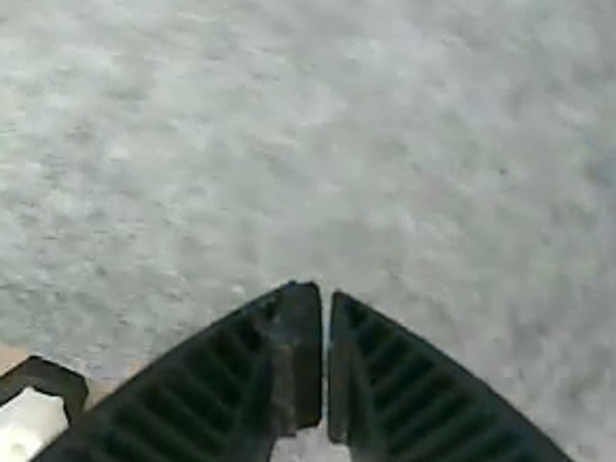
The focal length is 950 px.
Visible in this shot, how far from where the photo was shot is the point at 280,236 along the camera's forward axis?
8.77 inches

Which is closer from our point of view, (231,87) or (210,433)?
(210,433)

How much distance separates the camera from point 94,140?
0.216 m

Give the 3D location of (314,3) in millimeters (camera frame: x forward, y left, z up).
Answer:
(192, -1, 46)

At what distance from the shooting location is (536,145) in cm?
20.3

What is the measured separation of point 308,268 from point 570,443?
8.6 centimetres

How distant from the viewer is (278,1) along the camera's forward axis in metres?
0.193

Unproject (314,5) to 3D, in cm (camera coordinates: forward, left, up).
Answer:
(19.2, -0.1, 4.6)

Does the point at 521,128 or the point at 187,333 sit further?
the point at 187,333

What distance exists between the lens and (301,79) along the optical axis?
7.93 inches

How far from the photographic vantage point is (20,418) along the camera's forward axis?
0.827 feet

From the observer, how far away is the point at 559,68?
0.632ft

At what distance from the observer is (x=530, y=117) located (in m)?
0.199

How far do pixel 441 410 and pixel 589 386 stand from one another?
0.464 feet

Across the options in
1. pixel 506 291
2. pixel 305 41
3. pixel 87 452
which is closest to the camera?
pixel 87 452

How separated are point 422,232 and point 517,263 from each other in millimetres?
24

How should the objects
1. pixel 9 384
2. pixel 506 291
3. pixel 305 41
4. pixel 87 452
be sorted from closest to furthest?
pixel 87 452, pixel 305 41, pixel 506 291, pixel 9 384

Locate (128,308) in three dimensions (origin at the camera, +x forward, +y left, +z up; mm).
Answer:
(239, 44, -19)

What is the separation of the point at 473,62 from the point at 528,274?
0.182 feet

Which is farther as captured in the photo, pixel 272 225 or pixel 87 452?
pixel 272 225

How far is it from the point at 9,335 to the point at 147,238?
0.049 m

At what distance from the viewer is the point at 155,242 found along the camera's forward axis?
0.228 meters
